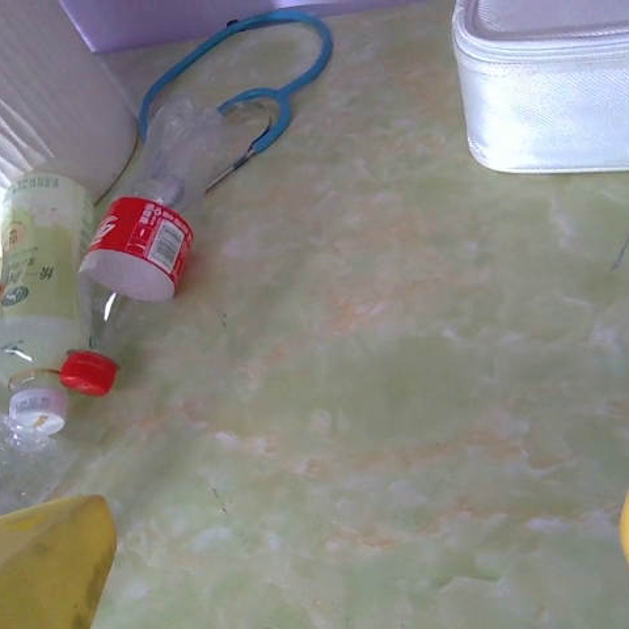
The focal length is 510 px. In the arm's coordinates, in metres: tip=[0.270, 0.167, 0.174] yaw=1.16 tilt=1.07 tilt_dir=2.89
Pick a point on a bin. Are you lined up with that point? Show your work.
Bin: at (51, 105)
Spot straight below the gripper: (473, 604)
Error right in the picture ≈ -0.257 m
Error up in the picture ≈ 0.331 m
Picture right, in the arm's axes = (cos(yaw), sin(yaw)) = (cos(1.16), sin(1.16)) = (0.399, 0.917)
Picture up, in the arm's axes = (-sin(yaw), cos(yaw)) = (-0.917, 0.399)
Move = error right × picture right + error up × picture up = -0.257 × (0.399, 0.917) + 0.331 × (-0.917, 0.399) = (-0.406, -0.104) m
New position = tip + move = (0.270, 0.167) + (-0.406, -0.104) = (-0.136, 0.063) m
Distance to move = √((-0.406)² + (-0.104)²) = 0.419 m
Lined up (within 0.02 m)? 0.419 ≥ 0.02, so no
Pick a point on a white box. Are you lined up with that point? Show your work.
White box: at (615, 100)
Spot straight below the gripper: (473, 604)
Error right in the picture ≈ 0.116 m
Error up in the picture ≈ 0.229 m
Picture right, in the arm's axes = (cos(yaw), sin(yaw)) = (cos(1.16), sin(1.16)) = (0.399, 0.917)
Picture up, in the arm's axes = (-sin(yaw), cos(yaw)) = (-0.917, 0.399)
Move = error right × picture right + error up × picture up = 0.116 × (0.399, 0.917) + 0.229 × (-0.917, 0.399) = (-0.164, 0.198) m
New position = tip + move = (0.270, 0.167) + (-0.164, 0.198) = (0.106, 0.365) m
Distance to move = √((-0.164)² + 0.198²) = 0.257 m
Lined up (within 0.02 m)? 0.257 ≥ 0.02, so no
